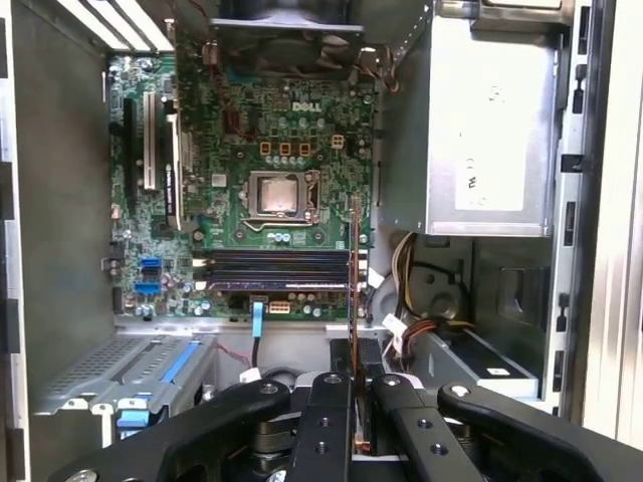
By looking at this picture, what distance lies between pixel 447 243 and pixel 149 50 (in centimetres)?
33.5

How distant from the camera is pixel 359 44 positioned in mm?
249

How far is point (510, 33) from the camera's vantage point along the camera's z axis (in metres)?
0.235

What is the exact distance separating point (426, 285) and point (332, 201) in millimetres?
129

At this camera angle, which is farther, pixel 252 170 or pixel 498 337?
pixel 252 170

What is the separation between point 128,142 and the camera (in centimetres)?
36.1

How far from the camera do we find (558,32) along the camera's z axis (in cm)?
23.3

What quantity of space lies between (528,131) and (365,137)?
164 millimetres

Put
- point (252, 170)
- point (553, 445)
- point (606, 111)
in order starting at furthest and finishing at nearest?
point (252, 170) → point (606, 111) → point (553, 445)

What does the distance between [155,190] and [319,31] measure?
0.219 meters

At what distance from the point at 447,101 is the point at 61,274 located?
0.298m

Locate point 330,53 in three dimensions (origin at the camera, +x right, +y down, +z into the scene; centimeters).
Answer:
(0.5, -13.1, 27.0)

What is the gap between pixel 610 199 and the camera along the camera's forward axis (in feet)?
0.754

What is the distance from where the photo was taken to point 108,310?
36.9cm

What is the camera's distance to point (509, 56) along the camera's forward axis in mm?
236

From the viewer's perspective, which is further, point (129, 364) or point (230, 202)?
point (230, 202)

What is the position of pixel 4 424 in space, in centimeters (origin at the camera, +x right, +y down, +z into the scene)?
(-18.1, 10.2, 22.4)

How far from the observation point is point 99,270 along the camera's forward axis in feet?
1.162

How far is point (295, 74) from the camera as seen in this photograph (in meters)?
0.318

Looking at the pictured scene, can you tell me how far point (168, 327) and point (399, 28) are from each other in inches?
13.06

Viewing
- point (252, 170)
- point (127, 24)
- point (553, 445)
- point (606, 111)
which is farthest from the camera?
point (252, 170)

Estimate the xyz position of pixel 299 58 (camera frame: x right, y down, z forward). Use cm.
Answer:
(-1.6, -13.3, 28.2)
